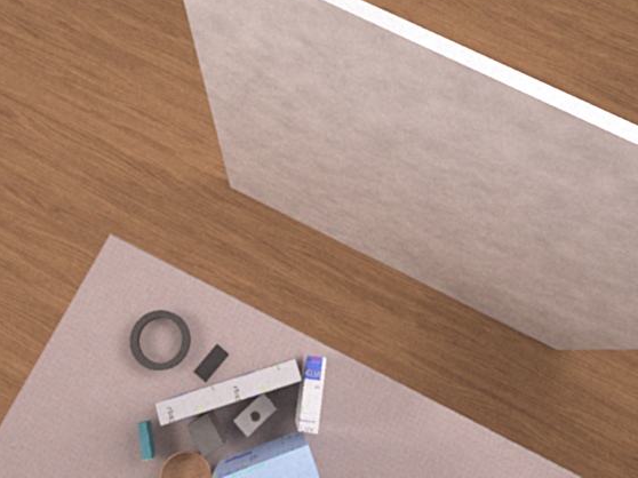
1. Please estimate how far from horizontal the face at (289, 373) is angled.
0°
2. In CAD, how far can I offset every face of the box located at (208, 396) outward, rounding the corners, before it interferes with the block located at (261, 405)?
0.006 metres
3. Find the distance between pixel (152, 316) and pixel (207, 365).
0.125 metres
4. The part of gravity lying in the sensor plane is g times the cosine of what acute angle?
79°
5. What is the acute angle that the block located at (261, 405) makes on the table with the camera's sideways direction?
43°
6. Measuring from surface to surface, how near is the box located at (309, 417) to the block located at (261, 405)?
0.034 metres
